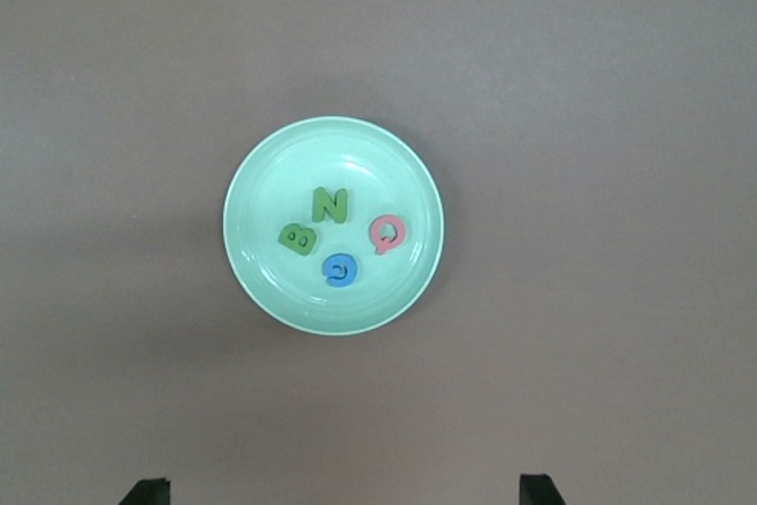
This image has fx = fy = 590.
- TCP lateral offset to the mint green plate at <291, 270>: left 7.3 cm
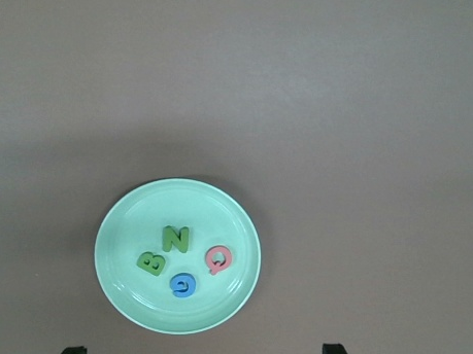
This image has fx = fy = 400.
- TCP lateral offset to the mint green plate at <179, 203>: left 4.8 cm
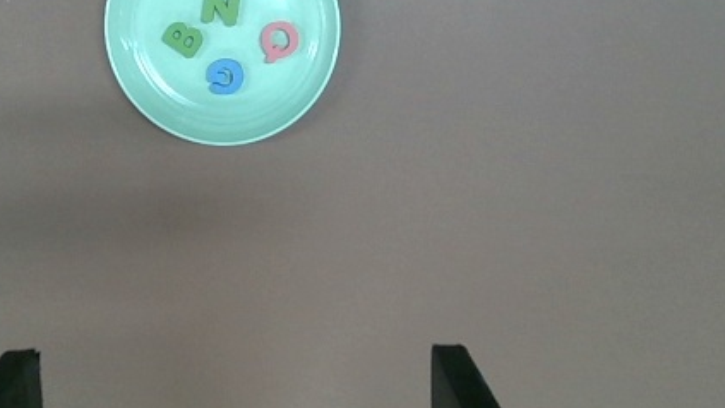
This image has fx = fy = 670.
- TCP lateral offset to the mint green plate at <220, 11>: left 3.7 cm
